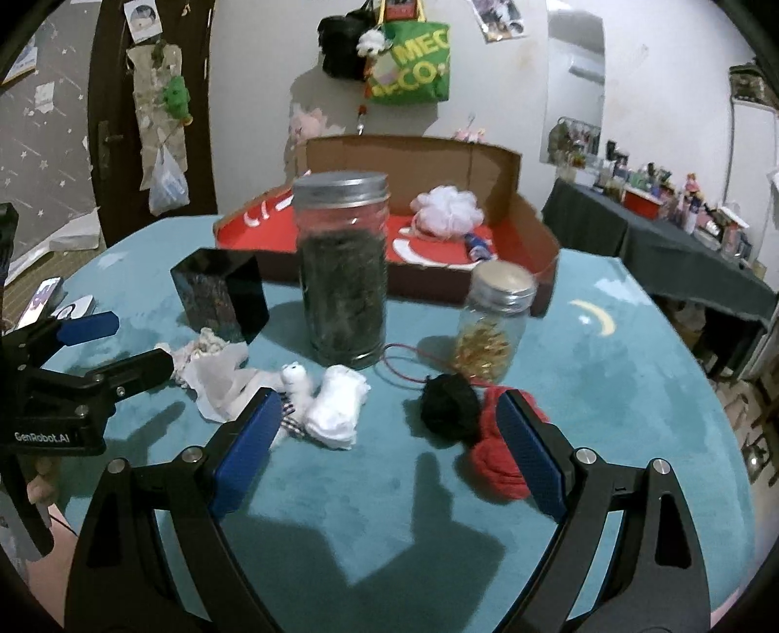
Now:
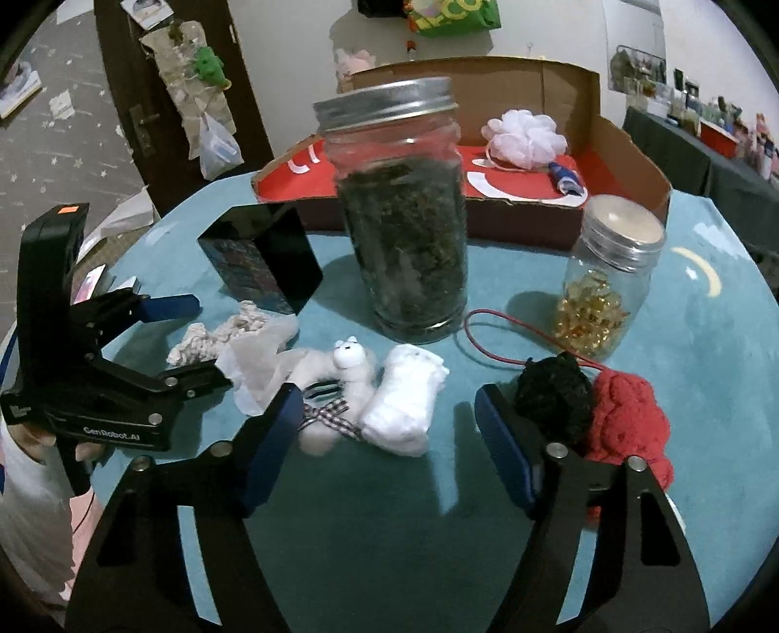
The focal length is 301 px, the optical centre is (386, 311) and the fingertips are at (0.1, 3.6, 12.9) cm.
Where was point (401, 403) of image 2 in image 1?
[336, 405]
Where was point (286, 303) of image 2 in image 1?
[240, 334]
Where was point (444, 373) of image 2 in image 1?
[366, 388]
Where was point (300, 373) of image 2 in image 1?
[253, 386]
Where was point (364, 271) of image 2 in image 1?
[308, 311]
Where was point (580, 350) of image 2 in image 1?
[475, 375]
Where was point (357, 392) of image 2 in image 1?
[300, 399]
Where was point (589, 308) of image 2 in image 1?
[480, 343]
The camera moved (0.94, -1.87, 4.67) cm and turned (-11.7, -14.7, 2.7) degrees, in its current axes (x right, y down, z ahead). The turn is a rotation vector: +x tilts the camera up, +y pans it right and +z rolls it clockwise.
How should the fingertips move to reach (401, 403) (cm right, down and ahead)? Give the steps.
Match in image 1: (336, 405)
Lens distortion: small
Corrected for the turn = (336, 405) rotated by (11.7, 14.7, -2.7) degrees = (417, 340)
Disparity in y = 340 - 403 = -63 px
Pixels from centre = 340 - 311 = 29 px
Depth = (focal length · move down - pixels from centre · move ahead) / disparity = (301 · (-1.87) - 29 · 4.67) / (-63) = (-562.87 - 135.43) / (-63) = -698.3 / (-63) = 11.1 cm
Right of the camera = (x - centre x) · depth / focal length = (401 - 386) · 11.1 / 301 = 0.6 cm
Down from the camera = (y - centre y) · depth / focal length = (403 - 311) · 11.1 / 301 = 3.4 cm
From the fingertips = (right, down, depth) - fingertips = (0.6, 3.4, 11.1) - (0.1, 3.6, 12.9) = (0.5, -0.2, -1.8) cm
Would closing now pinch that exact spot? yes
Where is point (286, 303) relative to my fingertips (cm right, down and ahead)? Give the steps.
Match in image 1: (240, 334)
Lens distortion: too large to triangulate
Depth by eye ≈ 18.3 cm
Right of the camera ≈ -6.3 cm
Down from the camera ≈ -0.5 cm
From the fingertips = (right, down, depth) - fingertips = (-6.3, -0.5, 18.3) - (0.1, 3.6, 12.9) = (-6.4, -4.1, 5.4) cm
Would closing now pinch that exact spot? no
